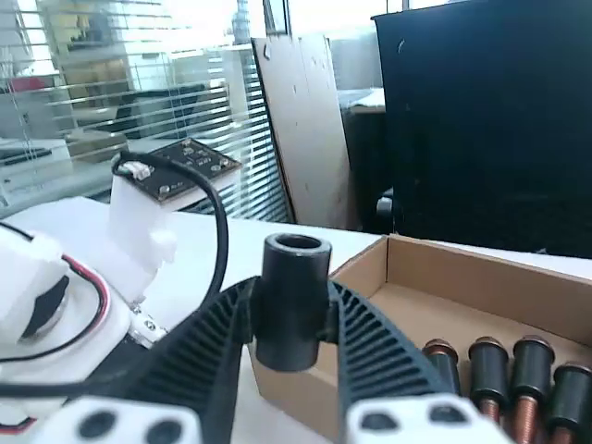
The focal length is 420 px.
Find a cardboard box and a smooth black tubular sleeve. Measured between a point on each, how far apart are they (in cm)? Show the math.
Cardboard box: pixel (455, 295), depth: about 31.0 cm
Smooth black tubular sleeve: pixel (292, 304), depth: about 11.8 cm
Gap across the image: about 12.0 cm
Depth gap = 31.0 - 11.8 = 19.2 cm
Total distance = sqrt(gap across the image^2 + depth gap^2) = sqrt(12.0^2 + 19.2^2) = 22.6 cm
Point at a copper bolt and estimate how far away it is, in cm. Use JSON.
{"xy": [524, 416], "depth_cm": 20.5}
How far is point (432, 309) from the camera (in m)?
0.312
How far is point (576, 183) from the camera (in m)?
0.613
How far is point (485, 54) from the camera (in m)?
0.592
